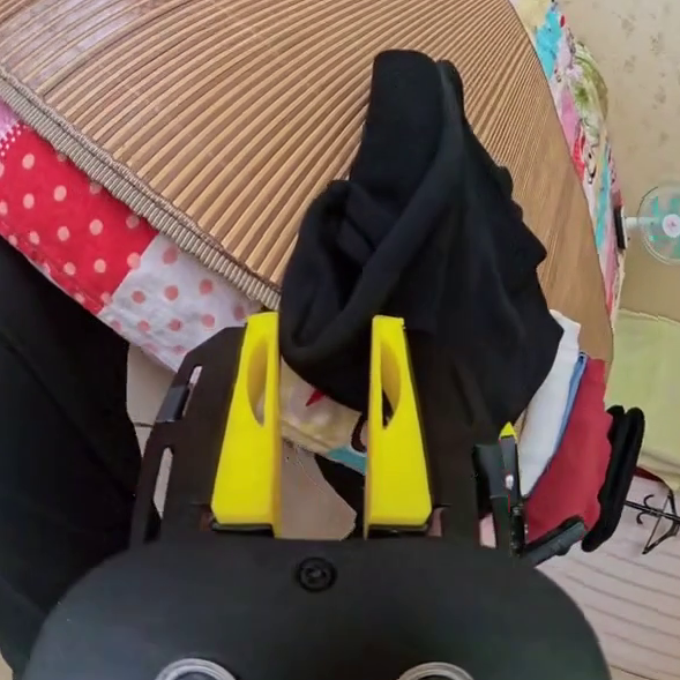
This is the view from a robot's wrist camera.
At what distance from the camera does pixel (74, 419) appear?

Depth: 0.188 metres.

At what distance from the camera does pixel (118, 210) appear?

Depth: 0.152 metres.

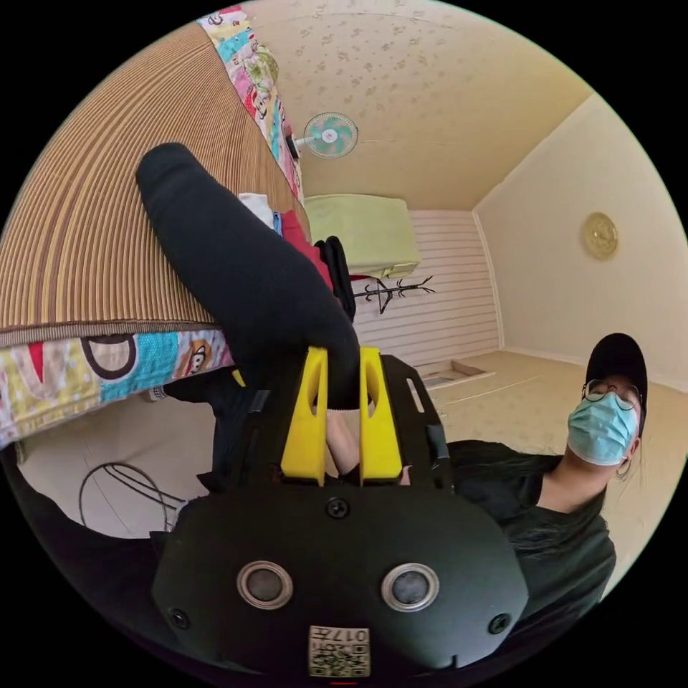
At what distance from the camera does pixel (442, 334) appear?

Depth: 2.676 metres.

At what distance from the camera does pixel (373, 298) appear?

Depth: 2.595 metres.

